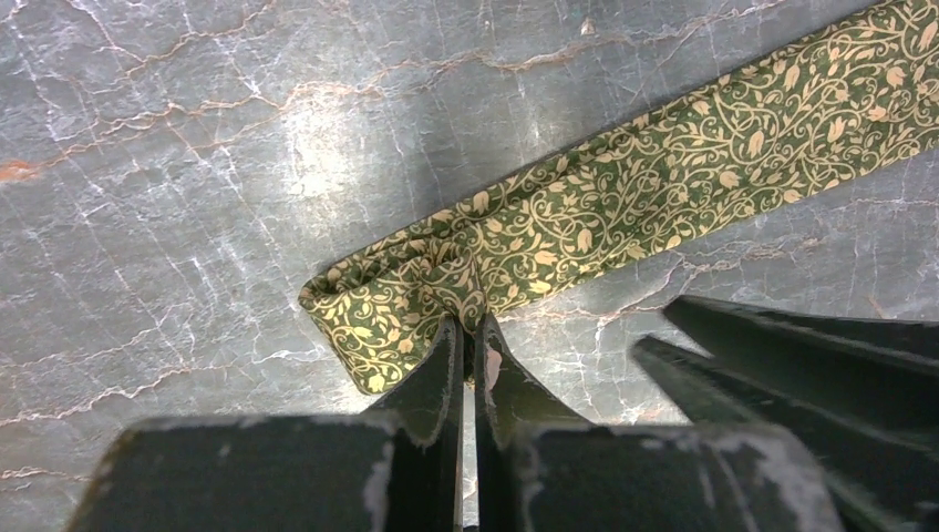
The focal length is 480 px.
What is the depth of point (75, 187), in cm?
15.3
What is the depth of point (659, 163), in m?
0.153
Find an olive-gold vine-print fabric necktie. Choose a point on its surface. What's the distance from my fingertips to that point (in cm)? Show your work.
Where the fingertips would meet: at (470, 327), depth ≈ 14.9 cm
Olive-gold vine-print fabric necktie: at (823, 111), depth ≈ 15.4 cm
Forward = object depth − fingertip depth = 15.4 − 14.9 = 0.5 cm
Right of the fingertips ≈ 11.4 cm
Down from the fingertips ≈ -6.9 cm
Total distance = √(forward² + right² + down²) = √(0.5² + 11.4² + (-6.9)²) = 13.3 cm
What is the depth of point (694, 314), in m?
0.139
